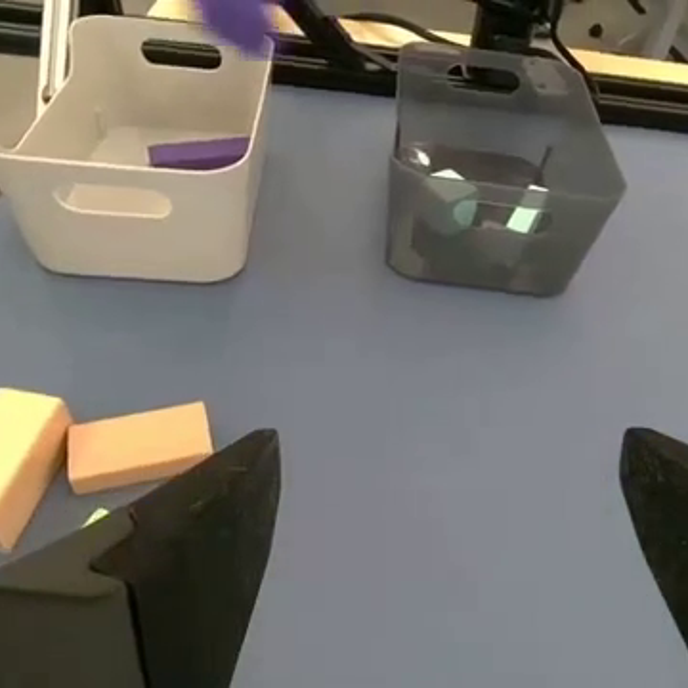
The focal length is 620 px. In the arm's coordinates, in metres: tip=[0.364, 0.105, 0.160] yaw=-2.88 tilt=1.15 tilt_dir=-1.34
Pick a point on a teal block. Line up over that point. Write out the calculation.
Teal block: at (516, 218)
Spot straight below the gripper: below the picture
Offset right in the picture ≈ 0.069 m
Offset up in the picture ≈ 0.237 m
Picture right, in the arm's axes = (cos(yaw), sin(yaw)) = (cos(-2.88), sin(-2.88)) = (-0.966, -0.259)
Picture up, in the arm's axes = (-sin(yaw), cos(yaw)) = (0.259, -0.966)
Move = offset right × picture right + offset up × picture up = 0.069 × (-0.966, -0.259) + 0.237 × (0.259, -0.966) = (-0.005, -0.247) m
New position = tip + move = (0.364, 0.105) + (-0.005, -0.247) = (0.359, -0.142) m
Length of the move = √((-0.005)² + (-0.247)²) = 0.247 m
Lined up before moving (within 0.02 m)? 0.247 ≥ 0.02, so no
